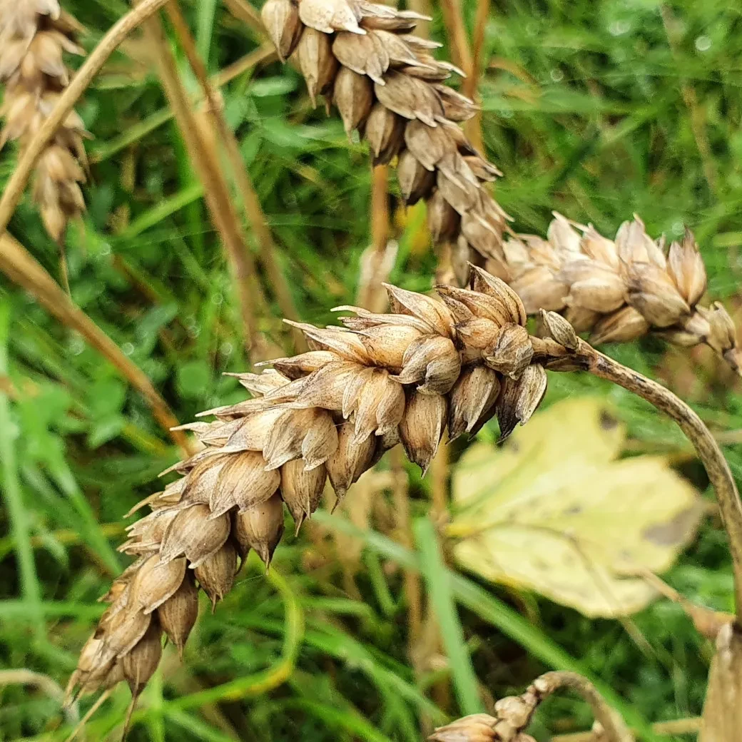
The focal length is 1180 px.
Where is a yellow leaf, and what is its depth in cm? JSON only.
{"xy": [571, 511], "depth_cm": 32.0}
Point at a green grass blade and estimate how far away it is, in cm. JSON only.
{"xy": [447, 617], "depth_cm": 25.0}
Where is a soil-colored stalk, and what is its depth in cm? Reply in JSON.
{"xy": [209, 182], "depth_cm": 26.1}
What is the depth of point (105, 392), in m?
0.304
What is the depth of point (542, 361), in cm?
17.8
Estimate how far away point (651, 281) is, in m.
0.202
